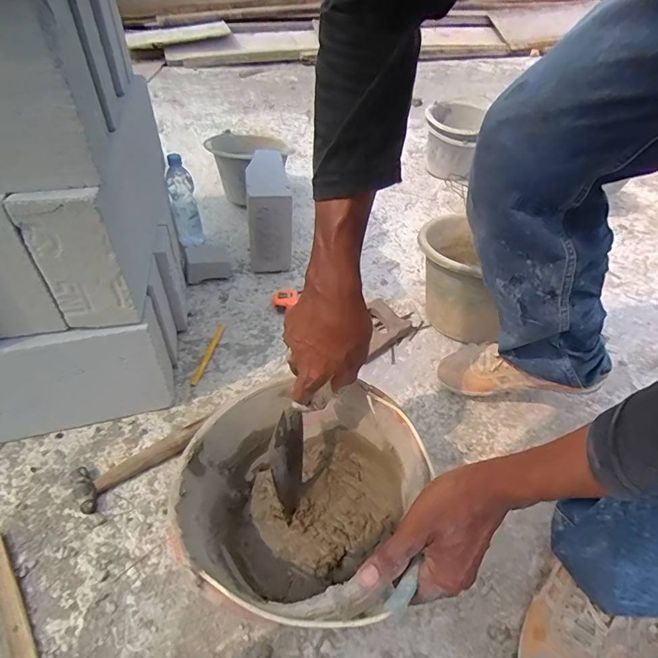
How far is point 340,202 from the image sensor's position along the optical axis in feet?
1.165

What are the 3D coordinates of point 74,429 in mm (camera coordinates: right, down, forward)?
(-425, 168, 705)

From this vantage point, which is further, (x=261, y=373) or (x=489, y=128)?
(x=261, y=373)

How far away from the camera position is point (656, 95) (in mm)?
347

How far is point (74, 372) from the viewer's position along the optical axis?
641 mm

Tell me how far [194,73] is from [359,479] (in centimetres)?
246.5

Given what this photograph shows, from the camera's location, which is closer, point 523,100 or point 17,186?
point 523,100

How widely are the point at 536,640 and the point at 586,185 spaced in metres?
0.514

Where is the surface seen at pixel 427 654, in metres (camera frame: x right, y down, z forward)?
(0.119, 0.394, 0.510)

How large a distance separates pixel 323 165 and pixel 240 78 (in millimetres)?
2382

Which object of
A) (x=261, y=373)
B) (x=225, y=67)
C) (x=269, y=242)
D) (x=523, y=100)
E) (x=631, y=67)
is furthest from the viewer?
(x=225, y=67)

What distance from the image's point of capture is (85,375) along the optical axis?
2.141ft

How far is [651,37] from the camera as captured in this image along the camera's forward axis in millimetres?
333

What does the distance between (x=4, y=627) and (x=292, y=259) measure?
2.786 feet

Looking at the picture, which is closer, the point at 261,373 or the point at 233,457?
the point at 233,457

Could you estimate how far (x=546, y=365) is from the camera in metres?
0.653

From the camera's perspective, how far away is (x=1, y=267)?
0.518 metres

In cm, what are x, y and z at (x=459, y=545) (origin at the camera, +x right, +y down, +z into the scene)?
(10.4, 17.3, 33.7)

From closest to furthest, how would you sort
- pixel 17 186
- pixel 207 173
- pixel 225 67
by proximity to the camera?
pixel 17 186
pixel 207 173
pixel 225 67

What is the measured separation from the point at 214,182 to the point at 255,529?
1156 mm

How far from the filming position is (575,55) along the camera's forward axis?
0.363 metres

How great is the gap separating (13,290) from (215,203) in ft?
2.719

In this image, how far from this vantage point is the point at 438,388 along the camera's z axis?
2.646 feet
